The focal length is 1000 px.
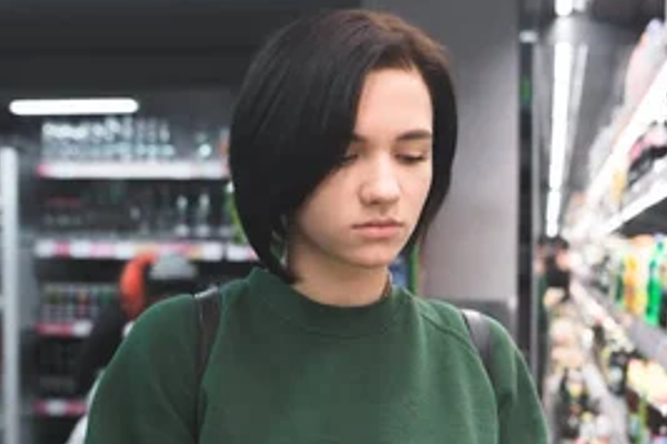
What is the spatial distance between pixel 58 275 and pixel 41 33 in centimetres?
486

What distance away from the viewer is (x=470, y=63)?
12.9ft

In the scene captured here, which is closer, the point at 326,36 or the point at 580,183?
the point at 326,36

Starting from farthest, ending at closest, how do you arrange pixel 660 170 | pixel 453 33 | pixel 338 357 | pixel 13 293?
pixel 13 293, pixel 453 33, pixel 660 170, pixel 338 357

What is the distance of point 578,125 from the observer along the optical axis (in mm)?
11093

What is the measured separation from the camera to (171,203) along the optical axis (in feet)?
23.0

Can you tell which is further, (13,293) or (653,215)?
(13,293)

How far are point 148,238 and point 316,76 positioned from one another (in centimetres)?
576

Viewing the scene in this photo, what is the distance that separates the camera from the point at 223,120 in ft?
32.2

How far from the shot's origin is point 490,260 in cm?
395

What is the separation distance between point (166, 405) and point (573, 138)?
35.0ft

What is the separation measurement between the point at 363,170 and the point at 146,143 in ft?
20.4

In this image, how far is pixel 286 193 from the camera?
1.14 meters

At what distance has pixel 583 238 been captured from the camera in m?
13.4

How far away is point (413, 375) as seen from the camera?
1.17 m

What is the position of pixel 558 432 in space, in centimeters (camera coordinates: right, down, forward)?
(151, 142, 652)

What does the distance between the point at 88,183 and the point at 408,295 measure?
6155 mm

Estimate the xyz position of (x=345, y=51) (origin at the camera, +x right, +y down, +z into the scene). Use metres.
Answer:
(0.02, -0.19, 1.13)

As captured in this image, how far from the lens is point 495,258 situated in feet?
13.0

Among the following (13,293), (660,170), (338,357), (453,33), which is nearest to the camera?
(338,357)

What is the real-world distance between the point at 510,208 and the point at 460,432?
290 cm

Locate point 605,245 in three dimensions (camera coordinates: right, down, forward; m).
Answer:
(1.96, 0.17, 7.06)

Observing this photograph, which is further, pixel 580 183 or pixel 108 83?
pixel 580 183
